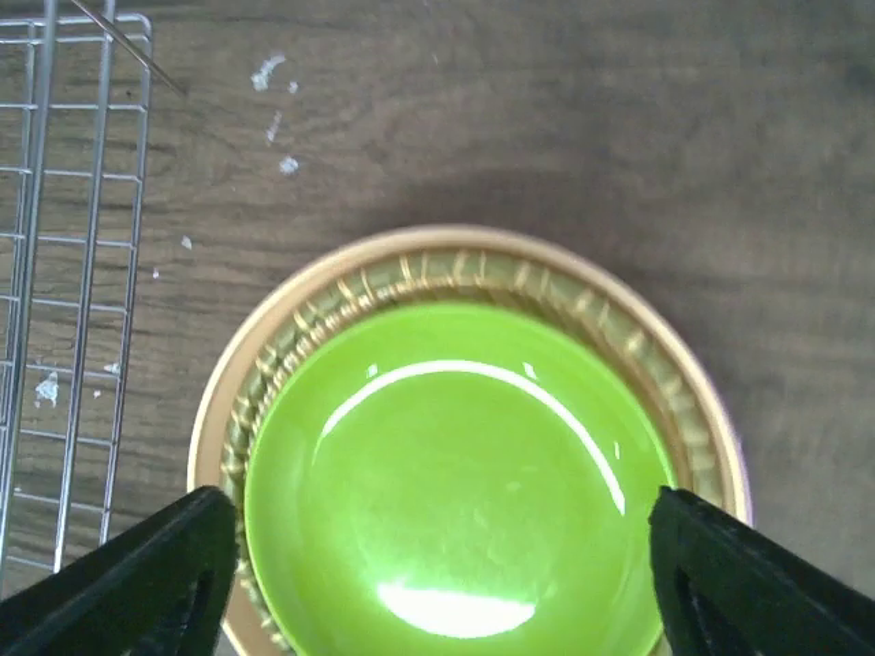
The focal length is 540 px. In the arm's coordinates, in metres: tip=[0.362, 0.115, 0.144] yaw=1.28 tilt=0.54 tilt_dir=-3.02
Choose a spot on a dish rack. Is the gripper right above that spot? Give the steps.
Dish rack: pixel (74, 92)
Going straight down, the gripper lands at: (507, 435)
Error right in the picture ≈ -0.226 m
Error up in the picture ≈ 0.165 m
Picture right, in the arm's axes = (cos(yaw), sin(yaw)) = (cos(1.28), sin(1.28)) = (0.287, 0.958)
Picture up, in the arm's axes = (-sin(yaw), cos(yaw)) = (-0.958, 0.287)
Move = error right × picture right + error up × picture up = -0.226 × (0.287, 0.958) + 0.165 × (-0.958, 0.287) = (-0.223, -0.169) m
Goal = tip + move = (0.362, 0.115) + (-0.223, -0.169) = (0.139, -0.054) m
Length of the move = √((-0.223)² + (-0.169)²) = 0.280 m
Lined up (within 0.02 m)? 0.280 ≥ 0.02, so no
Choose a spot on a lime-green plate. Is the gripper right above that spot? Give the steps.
Lime-green plate: pixel (457, 474)
Going straight down, the gripper lands at: (507, 435)
Error right in the picture ≈ -0.019 m
Error up in the picture ≈ -0.015 m
Picture right, in the arm's axes = (cos(yaw), sin(yaw)) = (cos(1.28), sin(1.28)) = (0.287, 0.958)
Picture up, in the arm's axes = (-sin(yaw), cos(yaw)) = (-0.958, 0.287)
Move = error right × picture right + error up × picture up = -0.019 × (0.287, 0.958) + (-0.015) × (-0.958, 0.287) = (0.009, -0.023) m
Goal = tip + move = (0.362, 0.115) + (0.009, -0.023) = (0.371, 0.092) m
Length of the move = √(0.009² + (-0.023)²) = 0.025 m
Lined up (within 0.02 m)? 0.025 ≥ 0.02, so no
